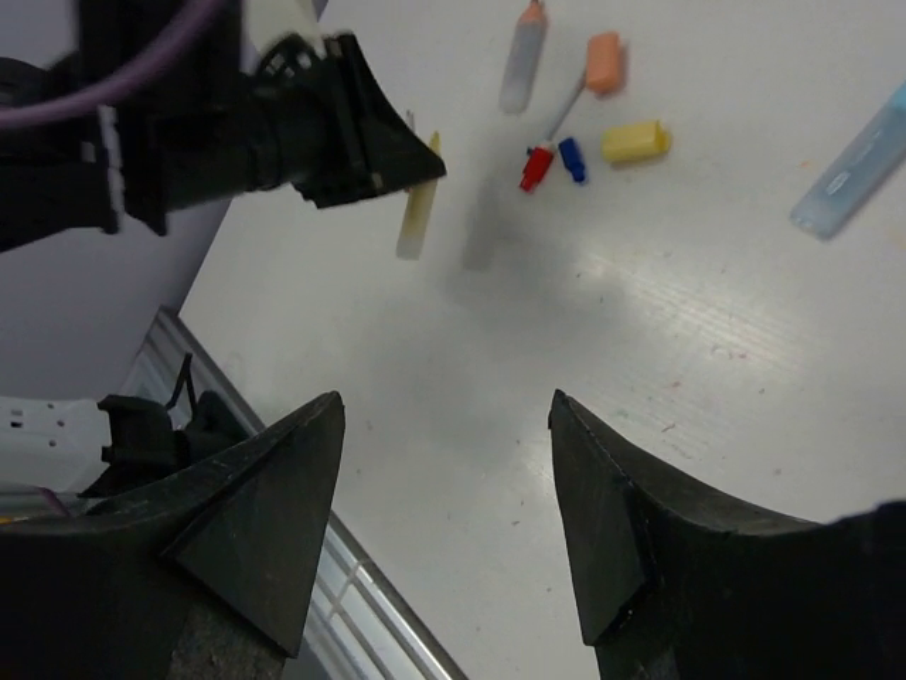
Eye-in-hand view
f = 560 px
When the small red cap located at <542, 156> is pulled away from the pale blue highlighter located at <875, 152>, which side of the small red cap located at <542, 156> goes last, left or right? right
Should a gripper that must stay clear of the pale yellow pen located at <416, 218> avoid moving right from the pale blue highlighter located at <875, 152>, as seen by the camera? no
If a depth cutoff kept only the closer of the pale blue highlighter located at <875, 152> and the pale yellow pen located at <416, 218>, would the pale blue highlighter located at <875, 152> be kept? yes
Towing the pale yellow pen located at <416, 218> and the pale blue highlighter located at <875, 152> away from the lens together, is the pale blue highlighter located at <875, 152> the trailing one? yes
